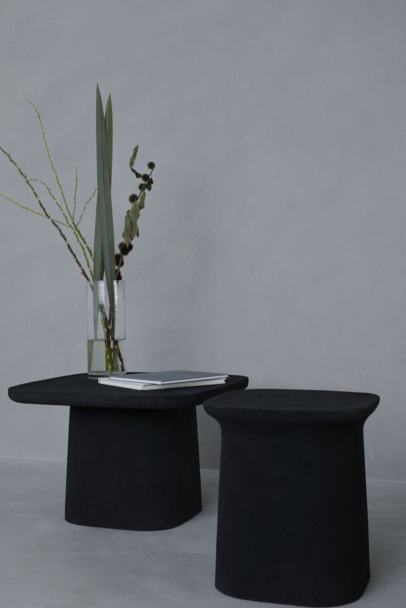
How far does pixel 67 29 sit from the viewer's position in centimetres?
301

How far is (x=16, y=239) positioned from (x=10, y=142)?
0.46 m

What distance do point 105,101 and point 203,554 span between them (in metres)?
2.00

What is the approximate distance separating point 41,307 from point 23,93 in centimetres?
101

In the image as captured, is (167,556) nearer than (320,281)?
Yes

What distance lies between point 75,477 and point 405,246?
1.47 metres

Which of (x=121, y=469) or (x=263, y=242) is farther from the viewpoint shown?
(x=263, y=242)

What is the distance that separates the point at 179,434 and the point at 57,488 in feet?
2.36

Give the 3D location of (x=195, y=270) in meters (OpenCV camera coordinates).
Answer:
(-0.03, -0.14, 2.79)

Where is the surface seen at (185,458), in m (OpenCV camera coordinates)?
(-0.05, 0.48, 2.06)

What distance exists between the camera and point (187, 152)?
9.19ft

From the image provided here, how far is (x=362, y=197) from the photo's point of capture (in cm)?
256

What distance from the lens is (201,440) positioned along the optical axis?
2.78 meters

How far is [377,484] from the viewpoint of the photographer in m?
2.51

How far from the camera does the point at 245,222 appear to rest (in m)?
2.72

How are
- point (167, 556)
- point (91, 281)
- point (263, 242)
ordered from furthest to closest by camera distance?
point (263, 242) → point (91, 281) → point (167, 556)

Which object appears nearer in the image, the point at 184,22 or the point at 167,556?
the point at 167,556

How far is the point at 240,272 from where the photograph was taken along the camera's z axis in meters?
2.73

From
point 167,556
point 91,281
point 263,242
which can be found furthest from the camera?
point 263,242

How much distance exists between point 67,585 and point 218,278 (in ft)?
4.87

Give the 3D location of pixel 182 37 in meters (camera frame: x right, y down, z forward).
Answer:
(-0.09, -1.14, 2.82)

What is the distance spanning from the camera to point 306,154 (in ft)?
8.65

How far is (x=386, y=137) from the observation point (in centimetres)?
254
